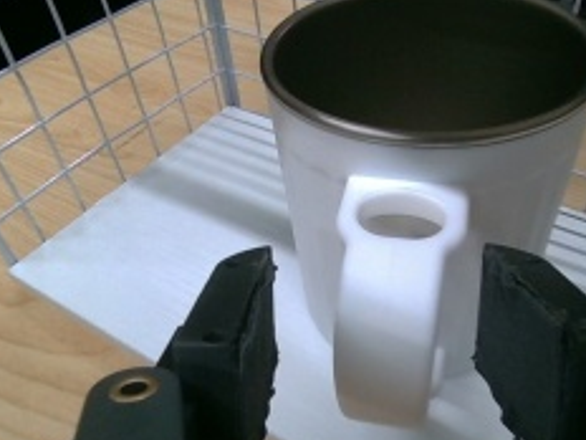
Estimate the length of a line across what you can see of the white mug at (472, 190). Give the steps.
True span ≈ 7.3 cm
Endpoints: (294, 225), (569, 171)
Span in pixels = √((569 - 294)² + (225 - 171)²) = 280 px
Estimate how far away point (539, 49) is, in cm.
15.8
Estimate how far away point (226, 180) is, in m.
0.278
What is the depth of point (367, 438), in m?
0.178
